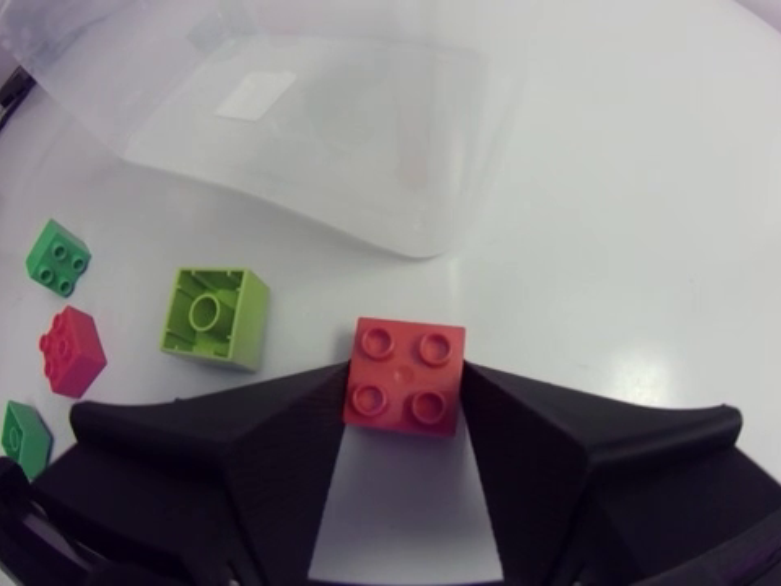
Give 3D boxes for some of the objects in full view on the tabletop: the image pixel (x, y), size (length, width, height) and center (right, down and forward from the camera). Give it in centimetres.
green toy brick: [215, 316], [3.7, 3.2, 2.3], [-6.2, 1.0, 12.3] cm

